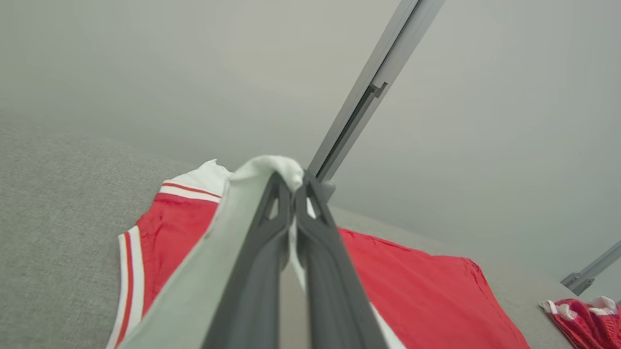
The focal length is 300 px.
camera range to point (368, 10) - 20.9 inches.
point (33, 98) observed depth - 21.1 inches.
depth of point (161, 36) - 20.0 inches.
